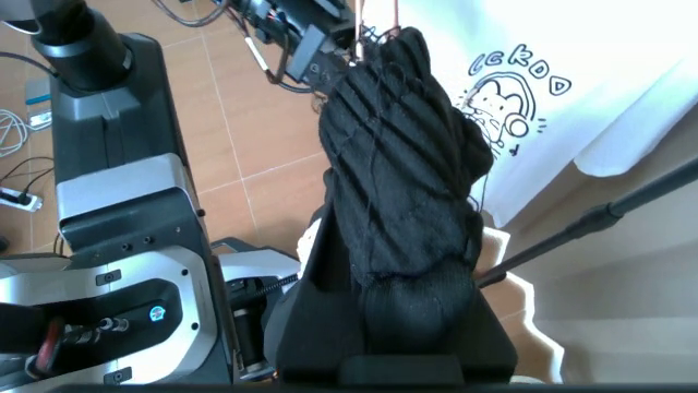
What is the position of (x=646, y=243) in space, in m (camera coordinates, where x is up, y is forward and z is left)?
(-0.099, 0.730, -0.638)

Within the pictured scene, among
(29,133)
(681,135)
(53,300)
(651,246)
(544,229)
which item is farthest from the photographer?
(29,133)

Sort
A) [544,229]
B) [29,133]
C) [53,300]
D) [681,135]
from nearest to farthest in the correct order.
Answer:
[53,300] → [681,135] → [544,229] → [29,133]

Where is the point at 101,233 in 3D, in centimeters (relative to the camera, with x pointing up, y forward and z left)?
(-4.4, 42.4, 29.4)

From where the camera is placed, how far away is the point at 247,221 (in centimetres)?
134.9

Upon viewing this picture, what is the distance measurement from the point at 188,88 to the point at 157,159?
1295mm

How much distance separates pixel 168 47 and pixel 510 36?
1614 millimetres

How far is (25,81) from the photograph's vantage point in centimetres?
154.3

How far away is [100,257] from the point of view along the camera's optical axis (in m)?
0.412

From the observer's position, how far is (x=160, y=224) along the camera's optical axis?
0.435 meters

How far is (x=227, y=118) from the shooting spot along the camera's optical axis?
151.1 cm

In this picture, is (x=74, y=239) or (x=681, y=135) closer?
(x=74, y=239)

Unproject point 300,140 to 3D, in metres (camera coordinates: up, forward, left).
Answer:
(0.236, 1.472, 0.184)

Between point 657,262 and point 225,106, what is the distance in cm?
152.5

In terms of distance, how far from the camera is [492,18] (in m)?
0.557

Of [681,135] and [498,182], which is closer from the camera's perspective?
[681,135]

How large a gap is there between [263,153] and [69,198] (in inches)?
41.43

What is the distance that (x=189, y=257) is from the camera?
1.358 ft

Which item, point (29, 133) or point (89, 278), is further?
point (29, 133)

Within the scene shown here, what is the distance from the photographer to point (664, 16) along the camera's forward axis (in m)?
0.454

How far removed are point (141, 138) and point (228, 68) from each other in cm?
129.2

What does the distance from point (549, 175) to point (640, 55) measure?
0.246 metres

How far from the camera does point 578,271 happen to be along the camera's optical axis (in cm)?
98.4
